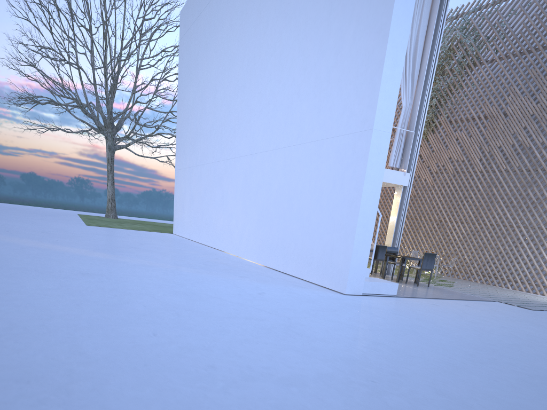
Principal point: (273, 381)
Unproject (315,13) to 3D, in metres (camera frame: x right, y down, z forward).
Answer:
(0.42, -3.68, 4.38)

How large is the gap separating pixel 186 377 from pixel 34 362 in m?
0.55

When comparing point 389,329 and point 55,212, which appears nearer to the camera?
point 389,329

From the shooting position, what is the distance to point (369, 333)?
2.70 metres

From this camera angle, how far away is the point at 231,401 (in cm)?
148

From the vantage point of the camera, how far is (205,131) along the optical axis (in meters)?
7.82

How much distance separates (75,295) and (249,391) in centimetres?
177

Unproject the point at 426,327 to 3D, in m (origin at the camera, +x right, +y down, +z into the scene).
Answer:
(1.08, -0.38, 3.10)

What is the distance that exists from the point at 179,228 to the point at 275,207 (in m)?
5.14

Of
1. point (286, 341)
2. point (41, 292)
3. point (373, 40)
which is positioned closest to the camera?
point (286, 341)

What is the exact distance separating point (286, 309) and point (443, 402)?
5.37ft

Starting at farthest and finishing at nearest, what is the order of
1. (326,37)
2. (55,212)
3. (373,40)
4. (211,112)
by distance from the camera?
(55,212)
(211,112)
(326,37)
(373,40)

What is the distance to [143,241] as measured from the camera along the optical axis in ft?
24.3

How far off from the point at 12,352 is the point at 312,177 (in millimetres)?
3803

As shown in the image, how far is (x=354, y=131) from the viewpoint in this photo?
3900 millimetres

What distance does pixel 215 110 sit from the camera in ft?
24.0

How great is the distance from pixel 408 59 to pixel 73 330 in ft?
19.4

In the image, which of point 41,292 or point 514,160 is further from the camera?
point 514,160

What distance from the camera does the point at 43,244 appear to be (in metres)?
5.26

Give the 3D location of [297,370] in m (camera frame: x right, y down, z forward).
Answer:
(0.10, -0.05, 1.88)

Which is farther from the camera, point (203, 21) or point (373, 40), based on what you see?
point (203, 21)

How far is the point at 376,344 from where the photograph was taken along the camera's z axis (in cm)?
248

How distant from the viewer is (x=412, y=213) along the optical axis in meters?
8.23
